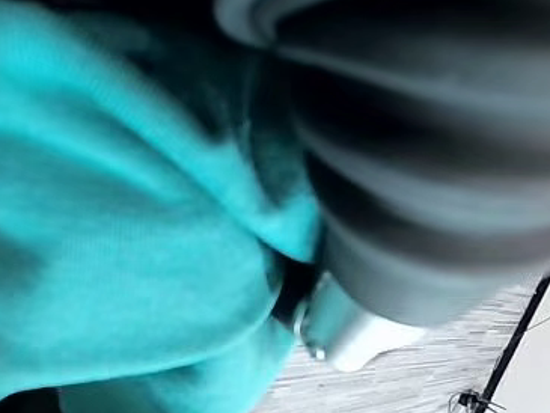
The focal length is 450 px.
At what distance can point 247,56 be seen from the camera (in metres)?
0.086

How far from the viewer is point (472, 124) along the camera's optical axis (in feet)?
0.222

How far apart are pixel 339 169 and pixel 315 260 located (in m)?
0.027

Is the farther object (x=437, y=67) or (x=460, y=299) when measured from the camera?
(x=460, y=299)

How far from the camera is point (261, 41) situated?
7.7cm

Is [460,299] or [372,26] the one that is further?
[460,299]

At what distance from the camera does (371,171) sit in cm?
7.4

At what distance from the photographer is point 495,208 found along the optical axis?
75 mm

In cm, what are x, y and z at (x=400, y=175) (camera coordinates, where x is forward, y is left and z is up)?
(7.2, -1.8, 0.4)

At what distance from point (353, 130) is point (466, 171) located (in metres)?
0.017

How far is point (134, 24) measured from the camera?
0.266 feet

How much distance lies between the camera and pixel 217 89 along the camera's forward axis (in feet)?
0.280

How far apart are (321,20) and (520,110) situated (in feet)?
0.095

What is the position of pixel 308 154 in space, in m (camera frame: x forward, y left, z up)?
(0.085, -0.006, 0.009)

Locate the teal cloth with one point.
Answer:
(27,210)

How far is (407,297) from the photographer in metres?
0.093

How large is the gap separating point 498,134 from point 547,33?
1.4cm
